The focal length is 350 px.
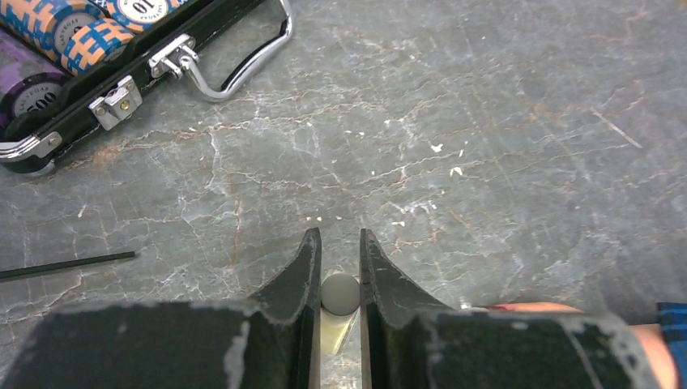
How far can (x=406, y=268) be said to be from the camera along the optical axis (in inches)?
9.48

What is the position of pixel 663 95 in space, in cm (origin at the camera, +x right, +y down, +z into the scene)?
(38.2, -12.2, 42.2)

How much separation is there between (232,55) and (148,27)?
0.211 ft

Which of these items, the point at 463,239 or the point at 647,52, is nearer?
the point at 463,239

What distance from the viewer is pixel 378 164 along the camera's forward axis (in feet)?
0.865

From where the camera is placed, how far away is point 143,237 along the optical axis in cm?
19.9

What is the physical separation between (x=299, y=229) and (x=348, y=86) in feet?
0.414

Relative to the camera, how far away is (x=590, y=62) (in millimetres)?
398

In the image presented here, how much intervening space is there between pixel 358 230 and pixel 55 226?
17.4cm

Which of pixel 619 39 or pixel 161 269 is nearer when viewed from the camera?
pixel 161 269

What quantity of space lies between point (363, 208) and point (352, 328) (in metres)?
0.080

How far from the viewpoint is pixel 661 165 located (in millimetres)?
371

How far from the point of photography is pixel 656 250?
0.322 m

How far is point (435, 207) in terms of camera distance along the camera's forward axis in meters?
0.265

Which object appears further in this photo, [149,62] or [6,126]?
[149,62]

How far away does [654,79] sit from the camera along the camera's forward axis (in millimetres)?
429

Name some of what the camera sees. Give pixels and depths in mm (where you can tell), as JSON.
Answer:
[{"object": "white cap", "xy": [340, 292]}, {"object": "thin black stick", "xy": [65, 264], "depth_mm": 176}]

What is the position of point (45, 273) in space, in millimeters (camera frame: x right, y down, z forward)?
(-156, 40, 179)
